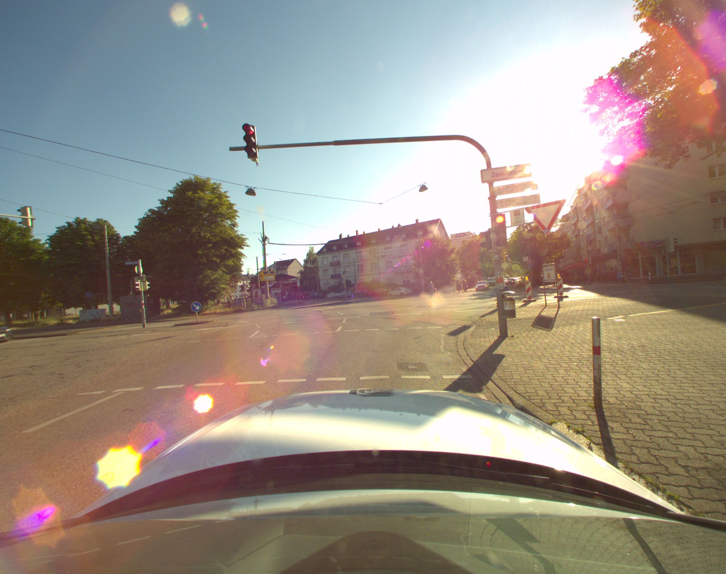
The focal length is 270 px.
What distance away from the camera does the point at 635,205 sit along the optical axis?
103 ft

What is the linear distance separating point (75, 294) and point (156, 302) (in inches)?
546

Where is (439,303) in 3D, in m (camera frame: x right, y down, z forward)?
(4.70, 1.18, 17.95)

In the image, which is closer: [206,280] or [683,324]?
[683,324]

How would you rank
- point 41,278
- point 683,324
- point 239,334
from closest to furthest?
point 683,324 → point 239,334 → point 41,278

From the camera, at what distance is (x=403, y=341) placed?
7178 mm

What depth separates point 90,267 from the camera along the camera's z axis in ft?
123

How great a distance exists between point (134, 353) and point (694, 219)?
48.0 m

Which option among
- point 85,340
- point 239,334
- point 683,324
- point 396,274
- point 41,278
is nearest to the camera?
point 683,324

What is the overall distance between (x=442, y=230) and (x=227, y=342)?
6926cm

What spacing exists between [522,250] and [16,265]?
67165 mm

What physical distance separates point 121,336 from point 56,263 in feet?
107

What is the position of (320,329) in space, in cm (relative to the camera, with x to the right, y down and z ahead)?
(-175, 161, 1006)

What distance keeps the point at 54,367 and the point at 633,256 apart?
46.9 metres

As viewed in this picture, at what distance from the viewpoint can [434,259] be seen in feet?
156

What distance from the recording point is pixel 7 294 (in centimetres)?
3325

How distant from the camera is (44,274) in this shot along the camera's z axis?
33.5m

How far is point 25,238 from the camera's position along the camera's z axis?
34.8 m

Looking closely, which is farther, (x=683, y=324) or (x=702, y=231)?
(x=702, y=231)

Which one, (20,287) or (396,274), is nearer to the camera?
(20,287)

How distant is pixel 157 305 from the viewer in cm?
3154

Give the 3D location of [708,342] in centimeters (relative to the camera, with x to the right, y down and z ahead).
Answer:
(596, 98, 476)

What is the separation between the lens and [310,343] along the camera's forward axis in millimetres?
7585
